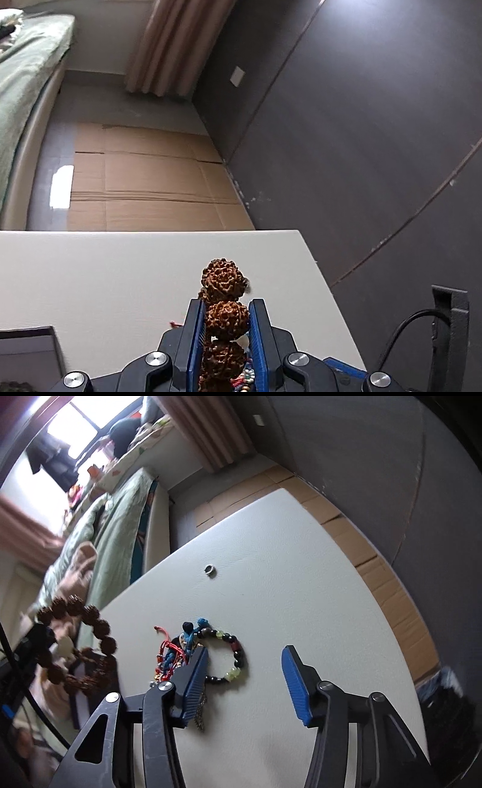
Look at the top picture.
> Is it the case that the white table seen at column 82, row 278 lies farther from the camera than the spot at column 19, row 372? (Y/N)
Y
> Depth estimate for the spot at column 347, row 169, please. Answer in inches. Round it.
Approximately 29 inches
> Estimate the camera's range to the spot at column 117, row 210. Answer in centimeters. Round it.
Approximately 84 centimeters
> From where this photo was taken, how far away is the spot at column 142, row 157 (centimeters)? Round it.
Approximately 109 centimeters
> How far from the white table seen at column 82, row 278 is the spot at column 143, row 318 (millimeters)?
Approximately 71 millimeters
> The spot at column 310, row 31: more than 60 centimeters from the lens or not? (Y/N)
Y
